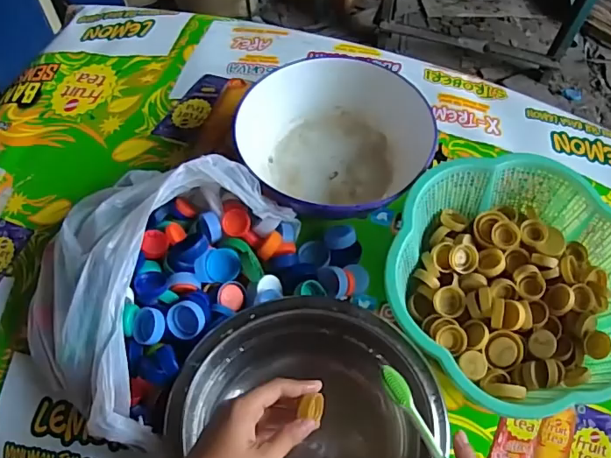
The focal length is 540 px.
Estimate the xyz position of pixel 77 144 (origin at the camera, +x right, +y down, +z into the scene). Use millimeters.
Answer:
(-298, -125, 666)

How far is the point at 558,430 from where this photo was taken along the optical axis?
18.31 inches

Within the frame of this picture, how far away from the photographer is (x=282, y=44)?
0.743 meters

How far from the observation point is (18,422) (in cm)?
47.6

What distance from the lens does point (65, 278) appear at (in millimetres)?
471

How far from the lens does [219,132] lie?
2.115ft

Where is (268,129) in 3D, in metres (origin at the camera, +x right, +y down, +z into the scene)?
(-0.044, -0.119, 0.633)

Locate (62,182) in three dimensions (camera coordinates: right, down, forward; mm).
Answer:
(-304, -72, 635)

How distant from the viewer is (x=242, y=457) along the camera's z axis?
33.8 centimetres

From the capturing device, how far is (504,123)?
659 millimetres

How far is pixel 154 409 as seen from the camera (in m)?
0.421

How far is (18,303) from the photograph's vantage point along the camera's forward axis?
553mm
